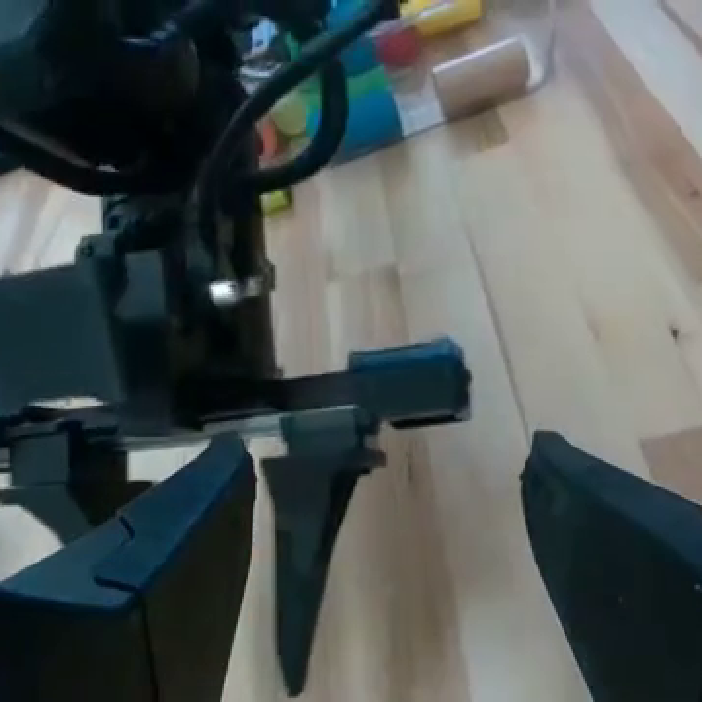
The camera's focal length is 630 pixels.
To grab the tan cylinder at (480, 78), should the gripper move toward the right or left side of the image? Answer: right
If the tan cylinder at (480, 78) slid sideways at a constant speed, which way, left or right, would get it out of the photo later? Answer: left
